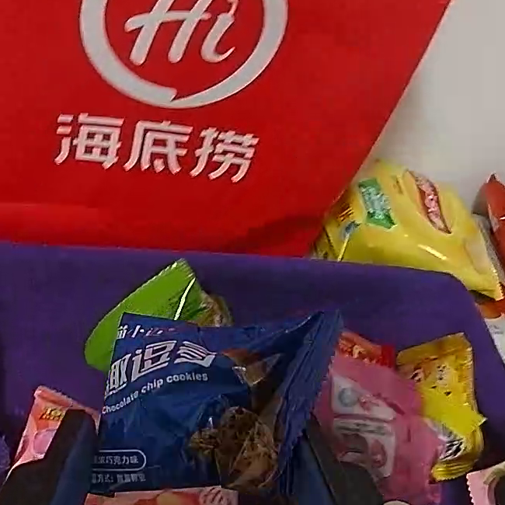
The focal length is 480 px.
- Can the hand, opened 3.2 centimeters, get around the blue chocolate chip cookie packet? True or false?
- false
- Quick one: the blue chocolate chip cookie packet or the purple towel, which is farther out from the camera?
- the purple towel
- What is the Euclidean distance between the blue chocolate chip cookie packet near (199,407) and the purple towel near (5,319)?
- 14.5 centimeters
